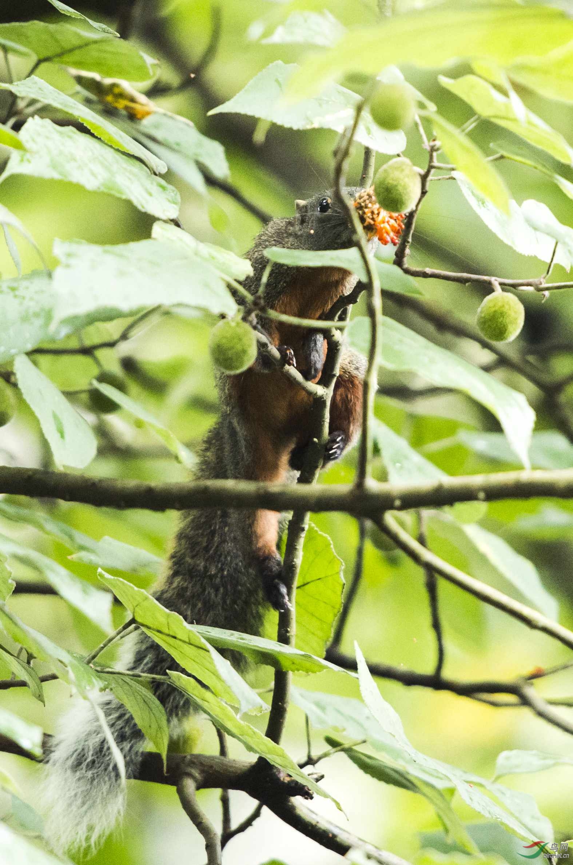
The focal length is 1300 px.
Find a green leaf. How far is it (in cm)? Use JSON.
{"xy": [309, 109], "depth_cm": 67.2}
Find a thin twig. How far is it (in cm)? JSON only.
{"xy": [369, 286], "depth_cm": 60.0}
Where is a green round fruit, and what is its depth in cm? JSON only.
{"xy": [397, 186], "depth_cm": 66.0}
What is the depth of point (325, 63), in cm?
51.8
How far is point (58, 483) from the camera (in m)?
0.714
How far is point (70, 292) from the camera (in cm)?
53.5
